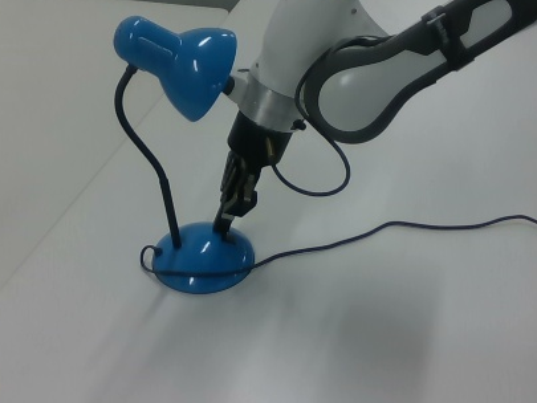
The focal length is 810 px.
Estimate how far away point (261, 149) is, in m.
0.995
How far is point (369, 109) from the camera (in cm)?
83.6
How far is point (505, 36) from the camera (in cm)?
79.8
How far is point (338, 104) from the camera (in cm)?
84.0
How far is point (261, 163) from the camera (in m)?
1.006
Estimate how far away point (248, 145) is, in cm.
99.6
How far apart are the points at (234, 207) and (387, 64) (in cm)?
29.2
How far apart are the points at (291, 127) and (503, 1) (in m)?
0.290
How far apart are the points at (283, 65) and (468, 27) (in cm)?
22.2
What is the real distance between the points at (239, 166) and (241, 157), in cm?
3.6
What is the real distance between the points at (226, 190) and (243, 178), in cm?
4.6
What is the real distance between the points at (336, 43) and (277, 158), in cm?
16.6
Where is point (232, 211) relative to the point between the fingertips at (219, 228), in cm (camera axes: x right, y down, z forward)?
1.7, -2.5, -5.2
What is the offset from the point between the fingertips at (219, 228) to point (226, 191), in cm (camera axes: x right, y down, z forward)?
0.8, -5.0, -5.2
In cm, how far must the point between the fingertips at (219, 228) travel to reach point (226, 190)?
7.3
